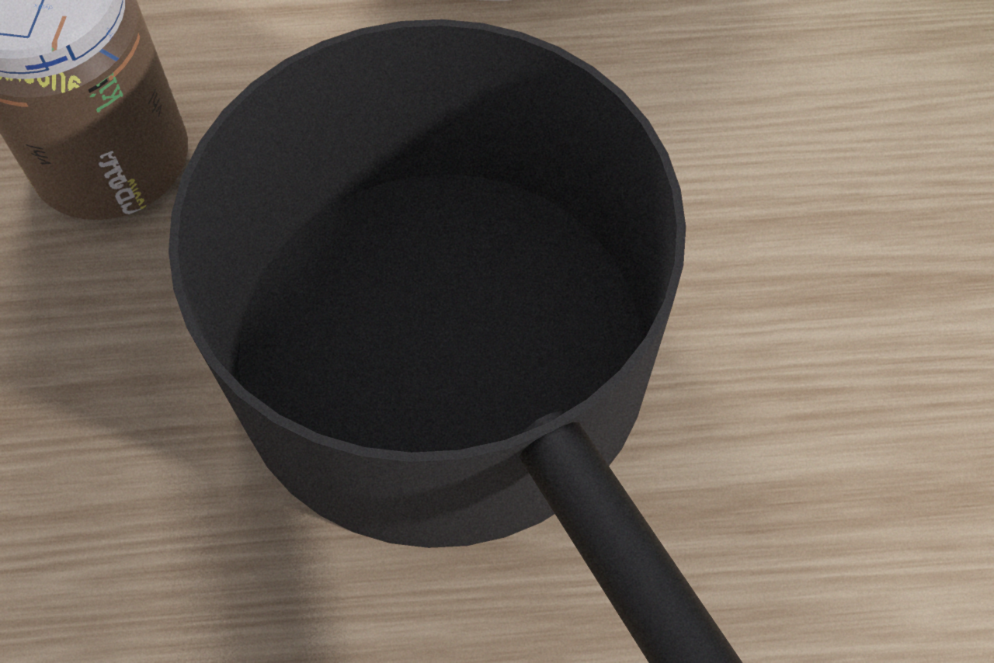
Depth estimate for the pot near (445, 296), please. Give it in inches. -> 19.8 in.
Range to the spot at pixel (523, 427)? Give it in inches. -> 18.8 in.
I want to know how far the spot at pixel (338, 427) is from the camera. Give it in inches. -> 18.8 in.
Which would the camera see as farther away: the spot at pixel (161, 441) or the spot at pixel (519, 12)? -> The spot at pixel (519, 12).
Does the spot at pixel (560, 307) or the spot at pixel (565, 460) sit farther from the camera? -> The spot at pixel (560, 307).
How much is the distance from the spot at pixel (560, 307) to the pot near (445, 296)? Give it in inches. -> 1.8 in.
